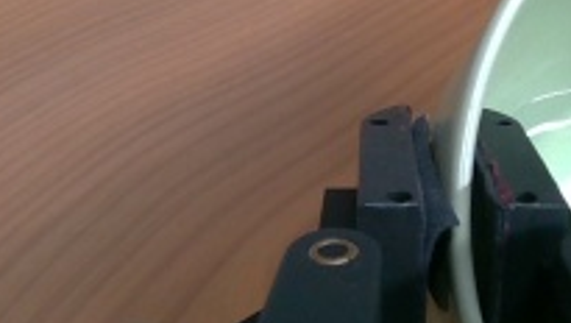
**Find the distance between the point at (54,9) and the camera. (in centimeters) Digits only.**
17.0

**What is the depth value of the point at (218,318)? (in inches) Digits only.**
6.2

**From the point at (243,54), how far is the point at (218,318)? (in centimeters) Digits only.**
7.3

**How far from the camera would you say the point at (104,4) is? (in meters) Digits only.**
0.173

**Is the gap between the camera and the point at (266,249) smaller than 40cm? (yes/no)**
Yes

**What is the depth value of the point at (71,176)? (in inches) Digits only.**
6.3

